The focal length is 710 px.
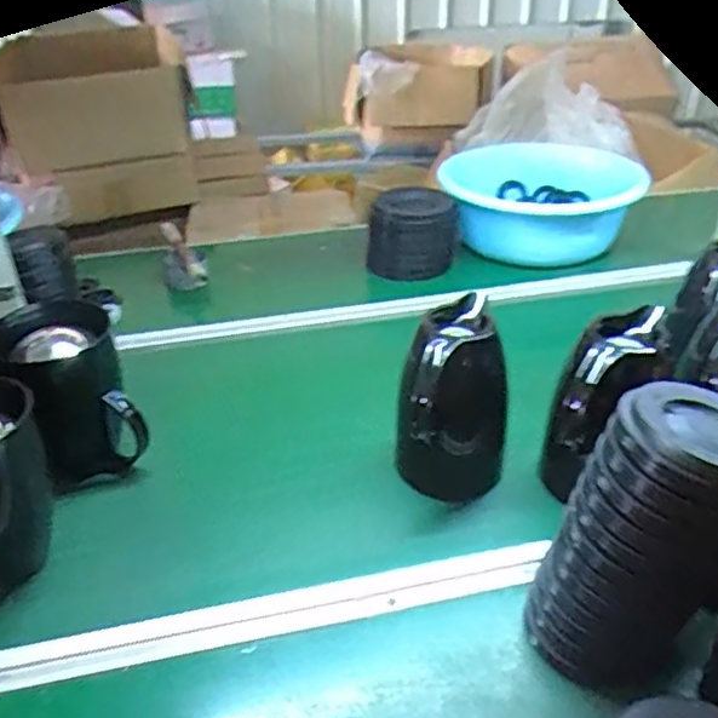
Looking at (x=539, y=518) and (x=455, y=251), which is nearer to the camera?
(x=539, y=518)

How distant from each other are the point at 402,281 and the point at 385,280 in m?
0.03

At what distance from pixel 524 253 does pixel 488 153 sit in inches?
11.31

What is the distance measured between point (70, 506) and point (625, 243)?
1053 mm

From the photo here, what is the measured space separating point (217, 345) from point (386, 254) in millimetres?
372

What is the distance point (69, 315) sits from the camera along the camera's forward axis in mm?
816

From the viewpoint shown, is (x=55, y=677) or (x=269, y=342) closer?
(x=55, y=677)

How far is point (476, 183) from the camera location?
4.835 ft

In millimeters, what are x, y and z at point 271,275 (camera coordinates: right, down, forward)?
(-166, -159, 1346)

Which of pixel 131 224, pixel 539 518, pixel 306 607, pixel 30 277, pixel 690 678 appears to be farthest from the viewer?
pixel 131 224

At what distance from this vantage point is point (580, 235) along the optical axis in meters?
1.32

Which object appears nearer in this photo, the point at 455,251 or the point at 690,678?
the point at 690,678

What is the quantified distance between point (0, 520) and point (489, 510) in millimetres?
503

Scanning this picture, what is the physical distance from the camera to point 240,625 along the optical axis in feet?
2.18

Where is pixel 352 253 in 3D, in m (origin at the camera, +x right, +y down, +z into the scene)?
(-0.012, -0.208, 1.401)

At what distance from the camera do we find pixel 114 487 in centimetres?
81.7

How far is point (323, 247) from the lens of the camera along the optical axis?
1.38m

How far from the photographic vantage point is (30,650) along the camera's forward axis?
63.9 centimetres

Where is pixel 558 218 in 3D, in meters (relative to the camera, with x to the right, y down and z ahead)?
(0.367, -0.258, 1.306)

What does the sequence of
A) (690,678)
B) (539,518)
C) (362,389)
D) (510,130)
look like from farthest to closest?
(510,130) → (362,389) → (539,518) → (690,678)

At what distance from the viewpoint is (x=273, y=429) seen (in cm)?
117.3

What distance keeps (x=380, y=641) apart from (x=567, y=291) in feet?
2.29

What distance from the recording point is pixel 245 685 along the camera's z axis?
2.010ft
